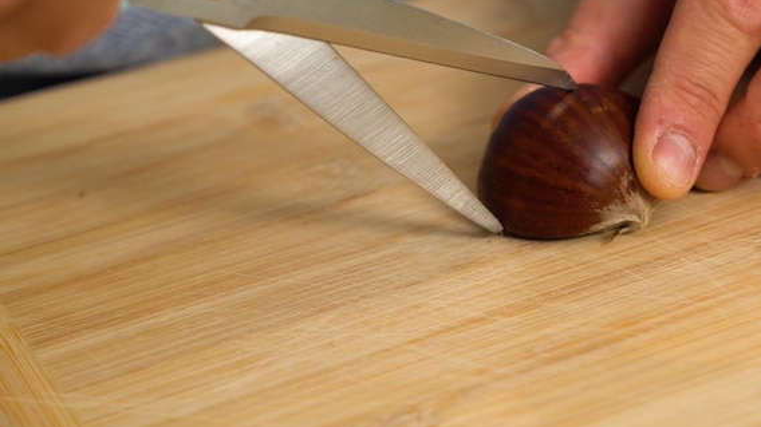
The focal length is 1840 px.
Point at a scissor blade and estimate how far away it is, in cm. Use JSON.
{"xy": [315, 10], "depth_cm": 37.9}
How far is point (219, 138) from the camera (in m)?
0.466
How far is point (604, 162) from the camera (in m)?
0.401
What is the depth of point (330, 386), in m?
0.368
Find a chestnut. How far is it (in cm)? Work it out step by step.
Location: (564, 165)
Edges: (477, 189), (631, 146)
Span in pixels = √((631 - 477)² + (189 - 146)²) = 160 px
True span ≈ 3.5 cm
Depth = focal length × true span / span in pixels = 1840 × 3.5 / 160 = 40.2 cm
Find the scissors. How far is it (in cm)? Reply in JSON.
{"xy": [310, 27], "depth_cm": 38.0}
